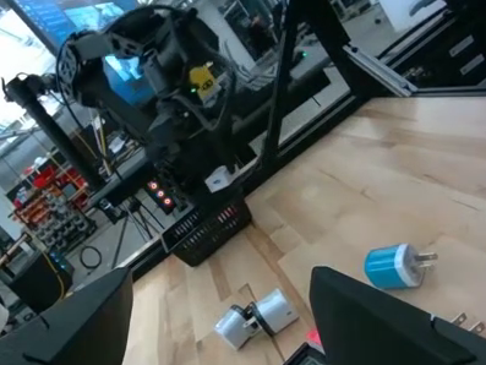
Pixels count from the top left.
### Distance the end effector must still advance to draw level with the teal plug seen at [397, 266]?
7.0 inches

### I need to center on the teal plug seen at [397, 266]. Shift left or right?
right

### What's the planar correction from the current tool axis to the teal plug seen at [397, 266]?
right by 6.0 inches, then down by 3.5 inches

